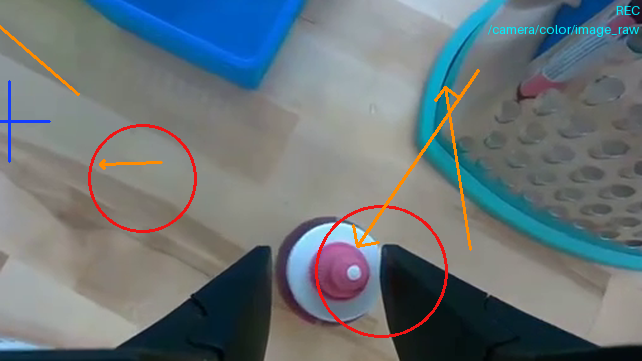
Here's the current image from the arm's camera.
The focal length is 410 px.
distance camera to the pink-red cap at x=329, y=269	3.7 inches.
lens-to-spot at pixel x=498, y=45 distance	7.1 inches.
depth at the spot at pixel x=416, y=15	9.4 inches.
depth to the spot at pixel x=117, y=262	7.7 inches.
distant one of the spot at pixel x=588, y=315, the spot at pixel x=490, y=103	The spot at pixel x=588, y=315.
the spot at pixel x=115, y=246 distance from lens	7.8 inches.
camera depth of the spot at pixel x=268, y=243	8.0 inches.
